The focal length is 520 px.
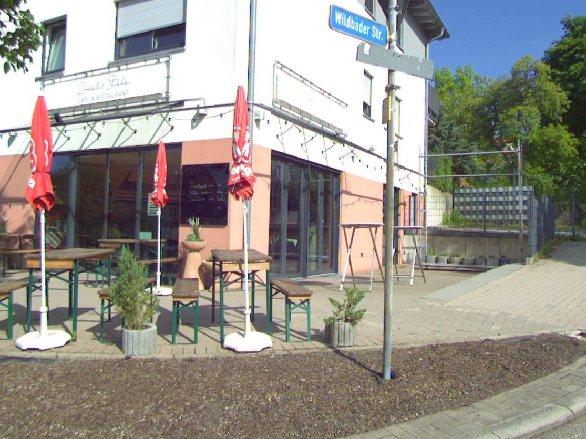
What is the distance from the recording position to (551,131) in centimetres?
2509

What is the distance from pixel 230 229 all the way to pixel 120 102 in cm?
353

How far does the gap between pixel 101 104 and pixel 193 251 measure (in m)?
3.89

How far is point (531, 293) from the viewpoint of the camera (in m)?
7.63

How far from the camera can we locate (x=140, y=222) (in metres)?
9.74

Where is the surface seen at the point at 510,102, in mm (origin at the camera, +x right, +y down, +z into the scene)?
(10649, -5591, 26396)

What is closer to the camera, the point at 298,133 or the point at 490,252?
the point at 298,133

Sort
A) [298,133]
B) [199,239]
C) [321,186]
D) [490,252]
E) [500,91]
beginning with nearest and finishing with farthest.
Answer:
[199,239]
[298,133]
[321,186]
[490,252]
[500,91]

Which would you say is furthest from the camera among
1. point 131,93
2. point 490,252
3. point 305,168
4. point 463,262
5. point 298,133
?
point 490,252

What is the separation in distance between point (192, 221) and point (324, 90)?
4937 millimetres

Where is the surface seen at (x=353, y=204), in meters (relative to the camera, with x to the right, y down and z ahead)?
(1.53, -0.38, 13.60)

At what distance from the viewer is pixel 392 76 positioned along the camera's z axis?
166 inches

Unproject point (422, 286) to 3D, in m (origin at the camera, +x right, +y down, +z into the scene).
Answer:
(2.29, 1.16, 9.60)

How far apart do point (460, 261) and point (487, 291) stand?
727 cm

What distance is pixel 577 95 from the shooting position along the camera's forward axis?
27776 mm

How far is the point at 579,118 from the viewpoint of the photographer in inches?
1230

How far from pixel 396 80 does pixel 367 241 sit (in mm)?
10504

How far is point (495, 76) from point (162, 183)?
2509 centimetres

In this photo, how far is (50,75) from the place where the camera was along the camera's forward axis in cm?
1086

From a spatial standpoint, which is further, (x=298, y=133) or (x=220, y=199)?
(x=298, y=133)

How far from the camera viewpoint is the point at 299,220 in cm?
1135

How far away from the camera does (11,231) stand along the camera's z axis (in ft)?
37.0

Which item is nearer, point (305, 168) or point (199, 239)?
point (199, 239)
